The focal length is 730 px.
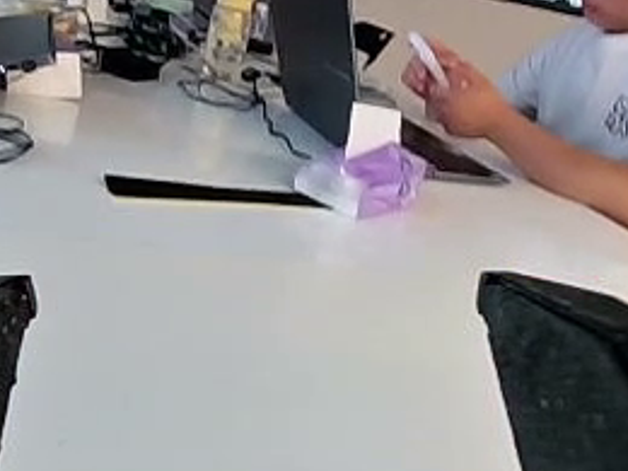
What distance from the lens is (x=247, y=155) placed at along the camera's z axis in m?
0.92

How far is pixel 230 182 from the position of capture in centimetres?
80.3

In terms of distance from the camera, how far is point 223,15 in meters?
1.30

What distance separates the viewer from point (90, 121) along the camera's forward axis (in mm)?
880

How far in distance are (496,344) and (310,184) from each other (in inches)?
28.61

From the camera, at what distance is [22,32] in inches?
37.11

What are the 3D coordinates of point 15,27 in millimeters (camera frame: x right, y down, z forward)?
(-411, -286, 977)

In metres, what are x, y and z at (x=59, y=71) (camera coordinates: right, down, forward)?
(-0.331, -0.213, 0.924)

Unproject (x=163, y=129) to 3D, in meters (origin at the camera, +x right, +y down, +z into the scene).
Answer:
(-0.196, -0.138, 0.937)

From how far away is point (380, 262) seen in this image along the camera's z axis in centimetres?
69.8

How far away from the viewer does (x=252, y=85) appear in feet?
4.31

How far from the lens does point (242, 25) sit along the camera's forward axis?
1.31 meters

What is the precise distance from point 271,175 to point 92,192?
0.819 feet

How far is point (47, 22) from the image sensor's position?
3.207ft
